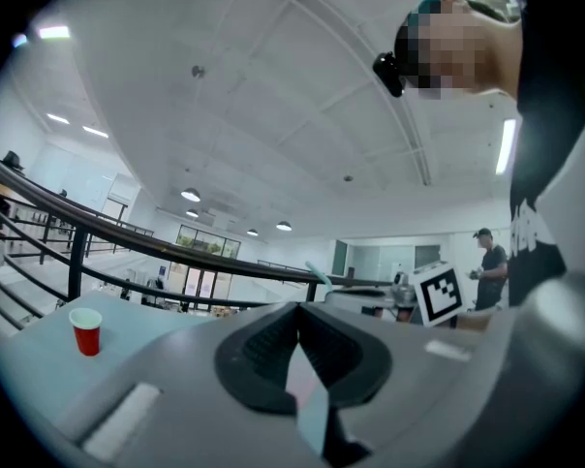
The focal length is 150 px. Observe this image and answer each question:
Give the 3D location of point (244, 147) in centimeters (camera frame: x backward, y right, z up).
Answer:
(-364.0, -135.0, 241.4)

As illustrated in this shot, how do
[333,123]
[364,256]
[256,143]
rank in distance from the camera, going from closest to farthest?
[333,123]
[256,143]
[364,256]

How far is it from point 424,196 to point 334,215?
3.029 metres

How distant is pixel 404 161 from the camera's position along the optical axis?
109.64 inches

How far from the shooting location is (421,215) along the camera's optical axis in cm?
300.2

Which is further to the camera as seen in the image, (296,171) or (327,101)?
(296,171)

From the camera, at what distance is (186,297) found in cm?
64.0

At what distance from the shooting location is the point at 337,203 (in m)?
5.334

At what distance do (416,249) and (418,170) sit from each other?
319.4cm

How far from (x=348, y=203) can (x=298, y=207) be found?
2.398 m

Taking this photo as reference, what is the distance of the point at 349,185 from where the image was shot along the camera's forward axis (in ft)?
14.531

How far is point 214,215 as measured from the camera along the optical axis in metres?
6.428

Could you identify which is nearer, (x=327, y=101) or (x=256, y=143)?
(x=327, y=101)

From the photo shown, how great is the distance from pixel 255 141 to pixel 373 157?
3.019 meters

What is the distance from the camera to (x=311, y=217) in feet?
20.577

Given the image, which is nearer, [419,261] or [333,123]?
[333,123]

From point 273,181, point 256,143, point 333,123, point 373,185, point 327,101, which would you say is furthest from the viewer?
point 273,181

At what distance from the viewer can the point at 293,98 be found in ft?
6.818

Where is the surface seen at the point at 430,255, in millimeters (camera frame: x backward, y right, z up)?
(-3931, 4829, -760)

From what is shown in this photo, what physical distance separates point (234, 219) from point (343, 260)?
547.2 centimetres

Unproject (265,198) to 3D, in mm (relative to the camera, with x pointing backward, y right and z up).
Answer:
(-6087, -1141, 1535)

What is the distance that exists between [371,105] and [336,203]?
3708 millimetres

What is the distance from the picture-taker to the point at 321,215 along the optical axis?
19.219ft
